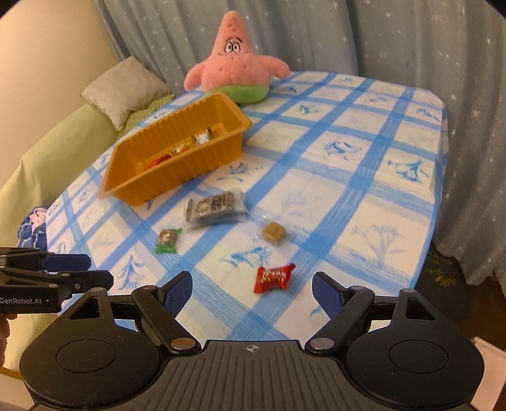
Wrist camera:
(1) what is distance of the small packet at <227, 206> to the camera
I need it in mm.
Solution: 293
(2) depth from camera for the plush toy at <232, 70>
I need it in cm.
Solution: 43.9
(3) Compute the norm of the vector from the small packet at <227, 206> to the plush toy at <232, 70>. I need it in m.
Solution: 0.339
